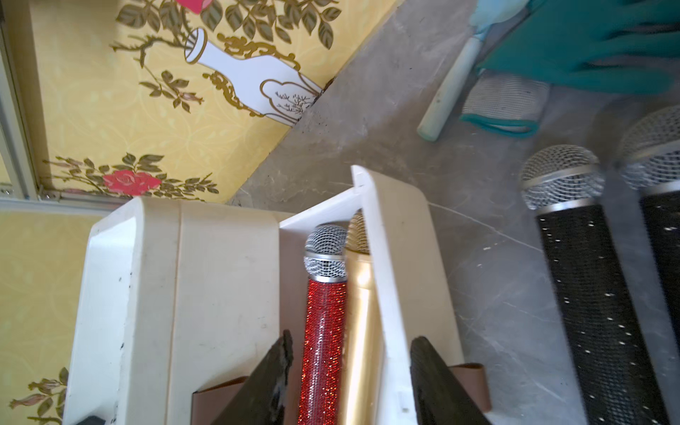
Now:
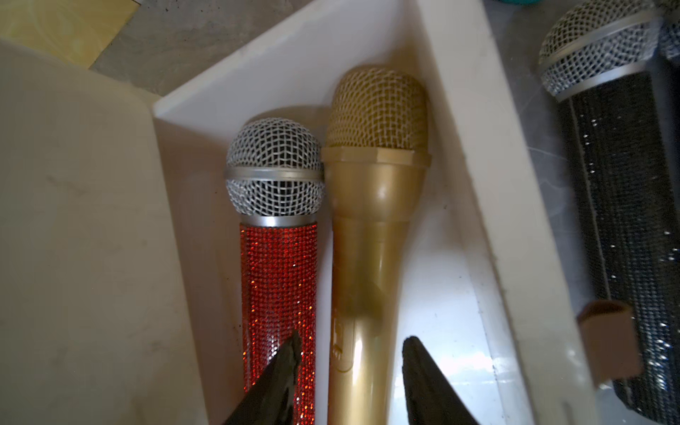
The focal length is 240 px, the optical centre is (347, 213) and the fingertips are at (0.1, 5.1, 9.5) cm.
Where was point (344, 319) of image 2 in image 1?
[352, 338]
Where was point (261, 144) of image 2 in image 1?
[318, 241]
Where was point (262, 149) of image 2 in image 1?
[318, 244]
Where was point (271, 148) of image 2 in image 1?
[322, 244]
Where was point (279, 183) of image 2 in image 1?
[323, 261]
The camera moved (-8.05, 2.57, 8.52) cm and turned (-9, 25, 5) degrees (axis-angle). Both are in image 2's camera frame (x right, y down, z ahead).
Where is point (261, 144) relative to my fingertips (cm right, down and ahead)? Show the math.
Same point in image 1: (318, 241)
Lens distortion: small, but non-square pixels can throw off triangulation
Estimated depth ~ 11.1 cm
Right of the camera ~ -4.0 cm
Down from the camera ~ -3.0 cm
Offset = (right, down, depth) - fingertips = (-4.0, -3.0, 11.1) - (0.1, 5.1, 9.5) = (-4.1, -8.1, 1.6) cm
Between the fingers? no
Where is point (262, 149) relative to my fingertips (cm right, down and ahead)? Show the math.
Same point in image 1: (318, 244)
Lens distortion: small, but non-square pixels can throw off triangulation
Estimated depth ~ 11.0 cm
Right of the camera ~ -3.9 cm
Down from the camera ~ -2.7 cm
Offset = (right, down, depth) - fingertips = (-3.9, -2.7, 11.0) - (0.1, 5.1, 9.5) = (-4.0, -7.8, 1.5) cm
Between the fingers? no
